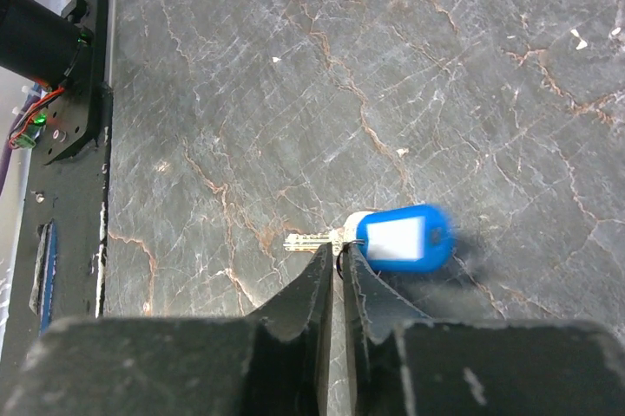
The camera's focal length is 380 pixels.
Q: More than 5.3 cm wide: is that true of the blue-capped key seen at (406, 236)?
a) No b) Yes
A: a
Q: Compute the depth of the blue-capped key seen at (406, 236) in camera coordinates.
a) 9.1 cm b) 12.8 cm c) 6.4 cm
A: b
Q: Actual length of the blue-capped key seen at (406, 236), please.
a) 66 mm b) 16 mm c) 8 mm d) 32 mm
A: d
